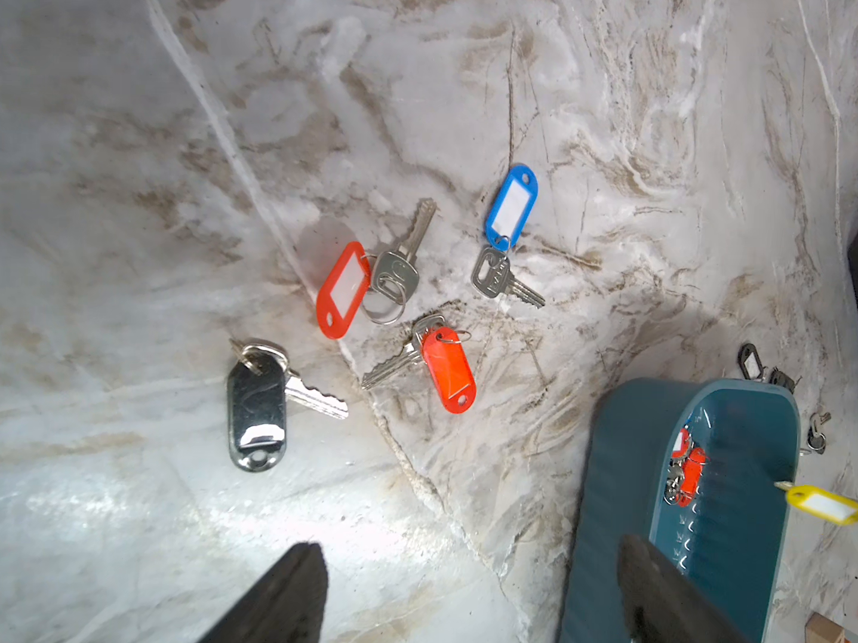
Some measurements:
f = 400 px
Is the blue-tagged key @ (521, 188) positioned less than 5 inches from the arm's fingertips? True or false?
Answer: false
